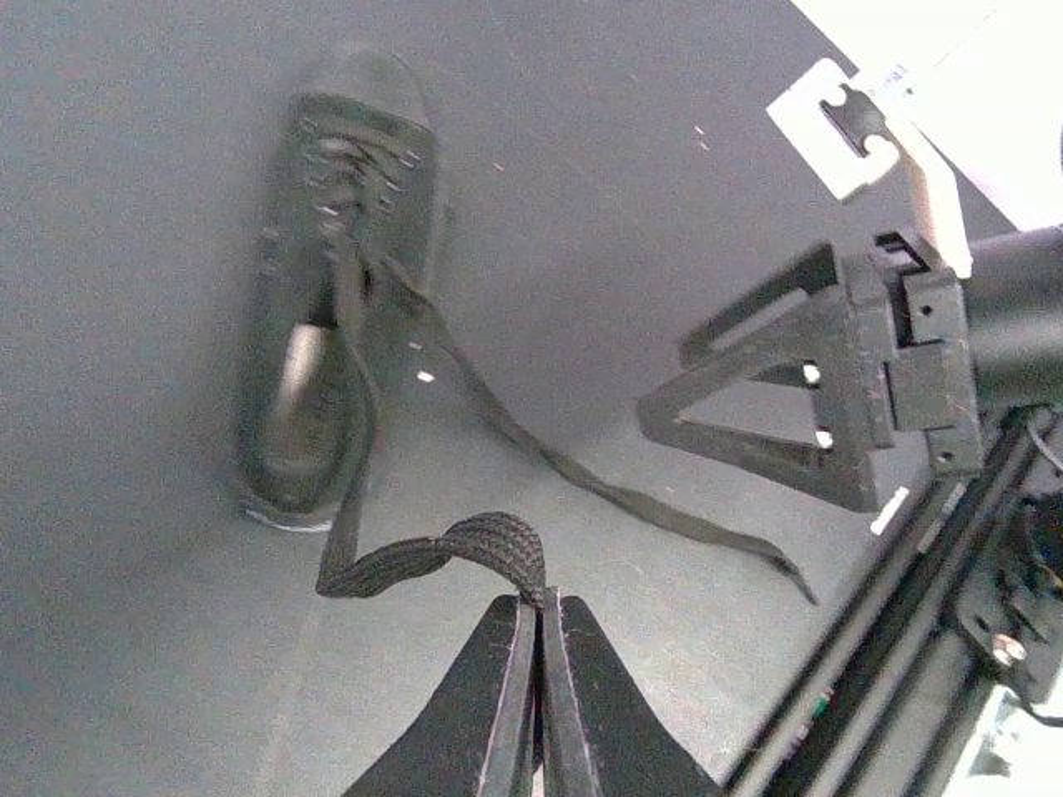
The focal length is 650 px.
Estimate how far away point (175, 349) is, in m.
0.286
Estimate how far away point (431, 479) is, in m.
0.301
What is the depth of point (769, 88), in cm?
51.0
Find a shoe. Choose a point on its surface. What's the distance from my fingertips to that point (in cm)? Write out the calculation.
Where the fingertips would meet: pixel (537, 628), depth: about 9.6 cm
Shoe: pixel (356, 198), depth: about 30.0 cm
Forward = object depth - fingertip depth = 30.0 - 9.6 = 20.4 cm
Right of the fingertips: about -8.2 cm
Down from the fingertips: about -12.8 cm
Straight-line distance = sqrt(forward^2 + right^2 + down^2) = sqrt(20.4^2 + (-8.2)^2 + (-12.8)^2) = 25.4 cm
